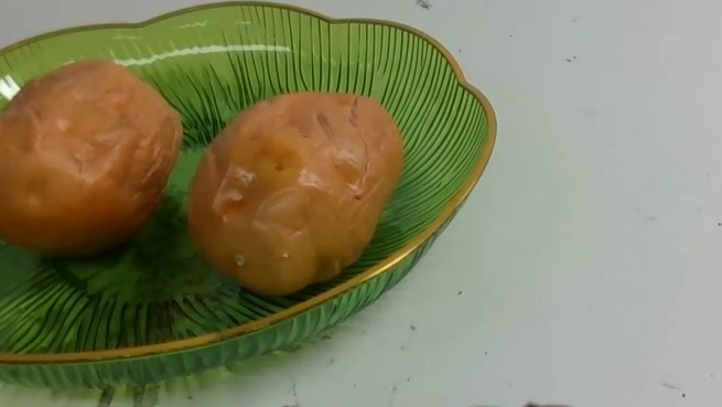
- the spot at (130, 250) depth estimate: 403 millimetres.
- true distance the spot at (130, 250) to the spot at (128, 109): 55 millimetres.
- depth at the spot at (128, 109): 389 millimetres.
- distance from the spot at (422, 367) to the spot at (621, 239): 101 millimetres.
